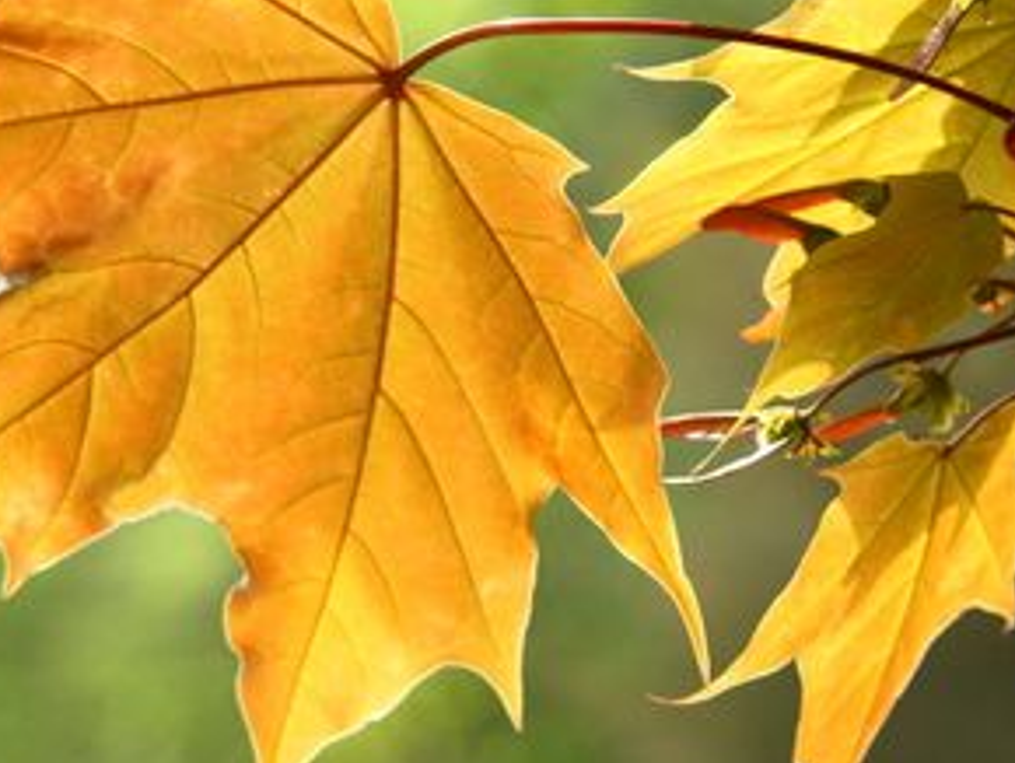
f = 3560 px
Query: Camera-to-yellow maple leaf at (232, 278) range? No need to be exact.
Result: 46 cm.
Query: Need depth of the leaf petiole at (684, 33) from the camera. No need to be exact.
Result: 42 cm.
